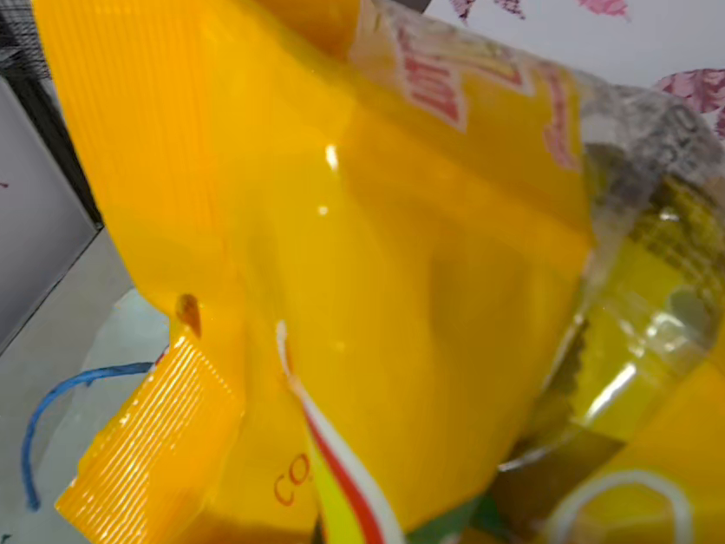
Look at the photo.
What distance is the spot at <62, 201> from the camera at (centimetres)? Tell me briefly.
Seen from the camera, the spot at <62, 201> lies at a depth of 93.4 cm.
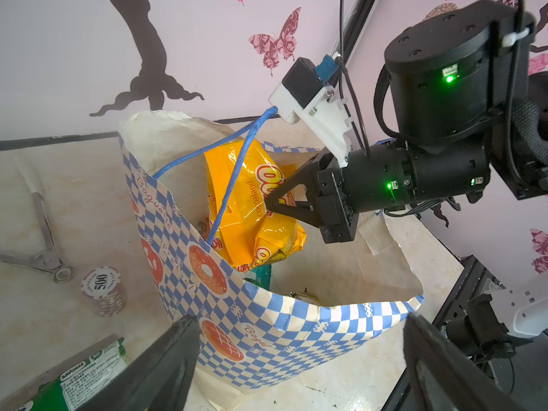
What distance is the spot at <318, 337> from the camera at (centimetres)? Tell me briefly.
Seen from the camera, the spot at <318, 337> lies at a depth of 19.6 cm.
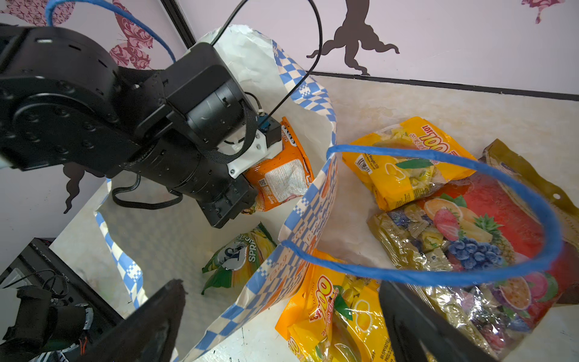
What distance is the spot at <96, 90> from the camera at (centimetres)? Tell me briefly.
Seen from the camera, the spot at <96, 90> lies at a depth of 12.5 cm.
